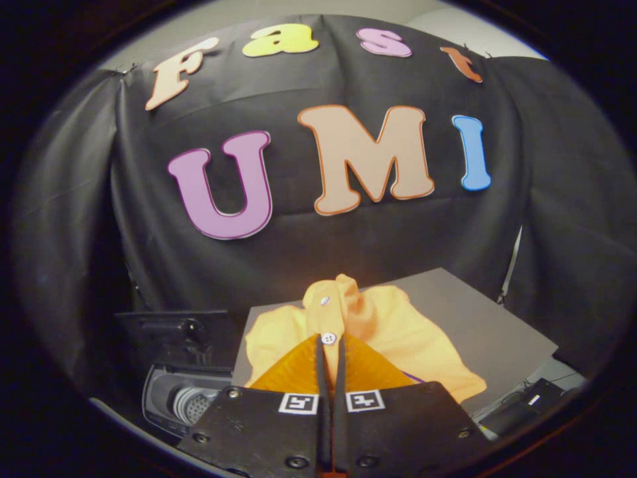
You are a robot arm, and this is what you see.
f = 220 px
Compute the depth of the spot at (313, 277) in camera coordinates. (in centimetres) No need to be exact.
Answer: 59 cm
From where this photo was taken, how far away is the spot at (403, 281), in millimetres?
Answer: 371 mm
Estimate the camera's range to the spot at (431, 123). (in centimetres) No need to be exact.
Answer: 45 cm
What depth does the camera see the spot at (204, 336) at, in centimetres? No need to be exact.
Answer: 35 cm
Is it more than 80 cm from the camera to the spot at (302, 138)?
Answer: no
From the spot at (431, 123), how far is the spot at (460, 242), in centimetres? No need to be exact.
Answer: 42 cm
